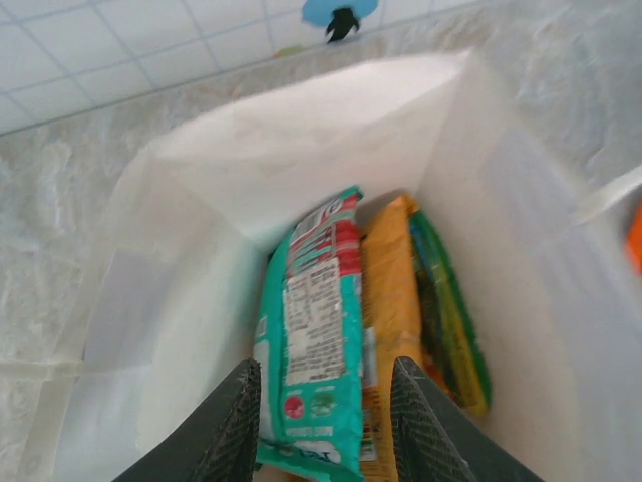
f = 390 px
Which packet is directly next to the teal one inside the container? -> The orange-yellow packet is directly next to the teal one.
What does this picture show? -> A two-fingered black gripper is held above an open white container with several colourful packets inside, set on a grey mottled surface near a white tiled wall.
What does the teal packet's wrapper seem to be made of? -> It seems to be made of thin, flexible plastic.
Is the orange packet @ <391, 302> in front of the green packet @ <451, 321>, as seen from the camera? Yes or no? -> yes
